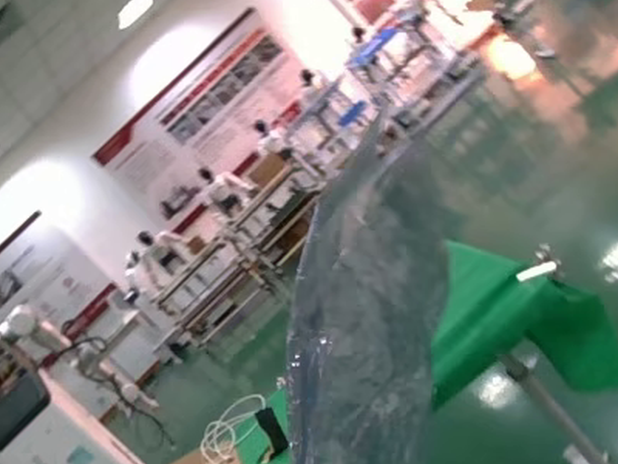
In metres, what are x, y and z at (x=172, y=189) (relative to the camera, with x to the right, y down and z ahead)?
(-2.049, -0.630, 8.987)

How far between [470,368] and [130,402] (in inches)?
77.02

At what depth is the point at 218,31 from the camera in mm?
9385

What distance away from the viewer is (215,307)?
798.0 cm

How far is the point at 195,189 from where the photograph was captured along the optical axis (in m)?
9.07

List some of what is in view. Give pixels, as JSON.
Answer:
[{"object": "bag", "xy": [370, 327]}]

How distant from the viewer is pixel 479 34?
337.74 inches

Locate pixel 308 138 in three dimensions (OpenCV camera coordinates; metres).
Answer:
(-0.028, -1.250, 8.339)

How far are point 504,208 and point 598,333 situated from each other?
109.75 inches

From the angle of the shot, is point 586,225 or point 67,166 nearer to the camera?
point 586,225

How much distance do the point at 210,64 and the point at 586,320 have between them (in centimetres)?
879.7

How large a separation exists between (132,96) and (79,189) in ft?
5.27

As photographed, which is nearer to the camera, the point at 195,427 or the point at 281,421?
the point at 281,421

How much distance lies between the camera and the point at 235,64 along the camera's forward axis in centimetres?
930.8

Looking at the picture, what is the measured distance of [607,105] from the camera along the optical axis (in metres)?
3.84

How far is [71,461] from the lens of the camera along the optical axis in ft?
6.90

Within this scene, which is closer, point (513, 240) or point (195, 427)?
point (513, 240)

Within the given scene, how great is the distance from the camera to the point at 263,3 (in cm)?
953.2
